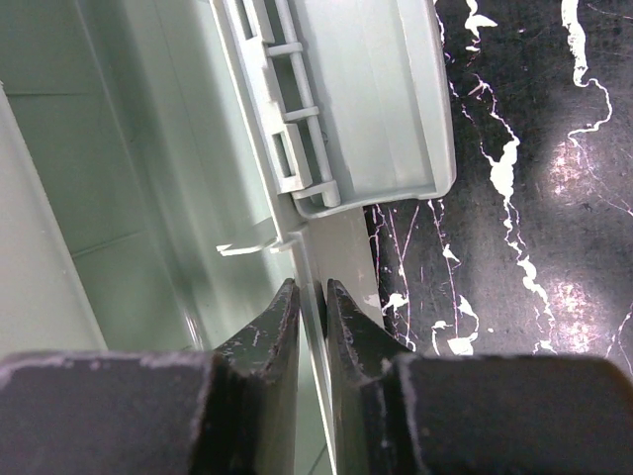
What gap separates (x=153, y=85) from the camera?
25.0 cm

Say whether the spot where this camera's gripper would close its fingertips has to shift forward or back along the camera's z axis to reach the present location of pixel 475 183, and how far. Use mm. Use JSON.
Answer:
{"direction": "forward", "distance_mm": 51}

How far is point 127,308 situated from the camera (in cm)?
23.8

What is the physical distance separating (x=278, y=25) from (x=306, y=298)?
0.294 feet

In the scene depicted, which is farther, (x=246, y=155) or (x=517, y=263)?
(x=246, y=155)

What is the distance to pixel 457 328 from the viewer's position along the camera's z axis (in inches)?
9.09

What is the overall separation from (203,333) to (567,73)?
0.267 metres

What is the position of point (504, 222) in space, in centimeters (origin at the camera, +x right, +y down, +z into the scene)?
(9.6, -1.0, 20.0)

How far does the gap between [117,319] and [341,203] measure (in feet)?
0.558

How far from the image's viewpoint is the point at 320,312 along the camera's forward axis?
0.465 feet

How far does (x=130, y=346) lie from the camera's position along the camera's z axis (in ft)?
0.777

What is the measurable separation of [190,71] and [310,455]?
0.808 feet

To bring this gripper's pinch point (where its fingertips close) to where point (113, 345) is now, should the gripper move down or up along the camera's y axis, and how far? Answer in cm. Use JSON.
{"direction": "down", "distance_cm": 4.2}

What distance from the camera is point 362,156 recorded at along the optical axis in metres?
0.132

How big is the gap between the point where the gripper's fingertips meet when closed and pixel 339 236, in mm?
37

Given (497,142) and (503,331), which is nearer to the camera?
(497,142)

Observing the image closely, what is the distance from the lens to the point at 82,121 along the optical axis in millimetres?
230

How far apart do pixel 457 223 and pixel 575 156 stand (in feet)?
0.204

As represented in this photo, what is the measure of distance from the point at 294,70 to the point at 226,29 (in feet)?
0.077

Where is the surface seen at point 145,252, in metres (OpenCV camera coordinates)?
(-0.116, 0.007, 0.257)

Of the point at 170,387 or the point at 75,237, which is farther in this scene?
the point at 75,237

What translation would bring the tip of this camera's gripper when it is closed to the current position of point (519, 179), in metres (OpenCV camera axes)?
(0.100, -0.050, 0.041)

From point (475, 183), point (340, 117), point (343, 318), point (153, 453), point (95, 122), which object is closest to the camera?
point (153, 453)

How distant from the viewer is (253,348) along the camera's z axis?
0.272 ft

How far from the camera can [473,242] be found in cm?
21.1

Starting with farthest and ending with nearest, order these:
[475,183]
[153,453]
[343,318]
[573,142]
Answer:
1. [475,183]
2. [573,142]
3. [343,318]
4. [153,453]

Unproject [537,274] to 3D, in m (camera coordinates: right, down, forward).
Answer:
(0.113, 0.017, 0.200)
